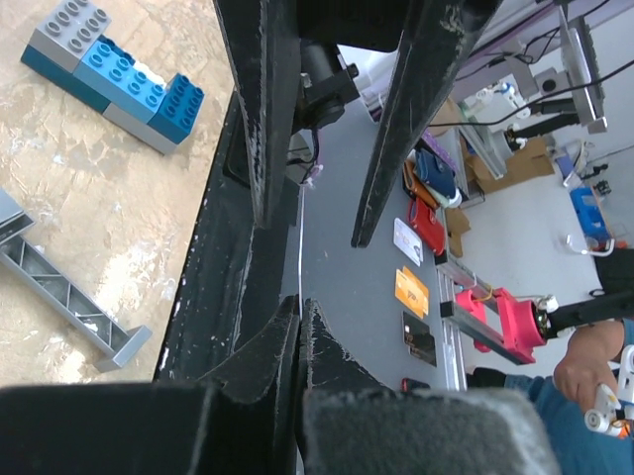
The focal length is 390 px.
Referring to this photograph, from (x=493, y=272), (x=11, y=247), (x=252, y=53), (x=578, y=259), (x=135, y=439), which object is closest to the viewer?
(x=135, y=439)

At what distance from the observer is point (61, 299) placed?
25.3cm

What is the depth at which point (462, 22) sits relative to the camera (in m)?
0.09

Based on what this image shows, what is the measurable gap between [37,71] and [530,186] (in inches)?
119.70

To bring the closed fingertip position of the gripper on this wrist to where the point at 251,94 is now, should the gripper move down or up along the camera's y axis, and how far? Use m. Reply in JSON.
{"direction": "up", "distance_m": 0.066}

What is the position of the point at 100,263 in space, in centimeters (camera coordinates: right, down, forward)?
(-17.3, 1.8, 29.7)

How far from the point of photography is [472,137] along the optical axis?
139.0 centimetres

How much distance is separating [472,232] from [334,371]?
3063mm

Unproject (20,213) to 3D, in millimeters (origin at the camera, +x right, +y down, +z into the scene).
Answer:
(-190, -17, 239)

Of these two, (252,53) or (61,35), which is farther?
(61,35)

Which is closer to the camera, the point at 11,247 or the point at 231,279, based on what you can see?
the point at 11,247

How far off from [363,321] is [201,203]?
0.876 feet

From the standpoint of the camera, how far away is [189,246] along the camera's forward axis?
366 mm

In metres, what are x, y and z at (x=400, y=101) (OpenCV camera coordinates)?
(0.021, -0.038, 0.106)

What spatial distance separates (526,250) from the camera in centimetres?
262.6

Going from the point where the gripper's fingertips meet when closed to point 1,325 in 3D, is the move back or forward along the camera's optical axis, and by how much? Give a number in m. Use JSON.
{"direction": "forward", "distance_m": 0.091}

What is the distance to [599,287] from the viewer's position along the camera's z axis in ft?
7.54

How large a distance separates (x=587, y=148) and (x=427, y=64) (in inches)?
128.01

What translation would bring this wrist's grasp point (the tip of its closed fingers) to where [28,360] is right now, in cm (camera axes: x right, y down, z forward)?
(-18.0, 5.2, 9.6)

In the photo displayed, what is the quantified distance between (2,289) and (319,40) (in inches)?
9.86

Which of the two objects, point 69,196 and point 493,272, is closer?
point 69,196

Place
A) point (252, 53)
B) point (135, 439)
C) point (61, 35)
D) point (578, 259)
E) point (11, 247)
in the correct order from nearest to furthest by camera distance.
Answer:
1. point (135, 439)
2. point (252, 53)
3. point (11, 247)
4. point (61, 35)
5. point (578, 259)

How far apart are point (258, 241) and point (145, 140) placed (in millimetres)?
151

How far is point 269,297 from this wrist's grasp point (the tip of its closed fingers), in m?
0.27

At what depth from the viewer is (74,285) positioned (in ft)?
0.85

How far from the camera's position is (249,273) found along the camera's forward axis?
401 mm

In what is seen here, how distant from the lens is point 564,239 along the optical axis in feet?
8.24
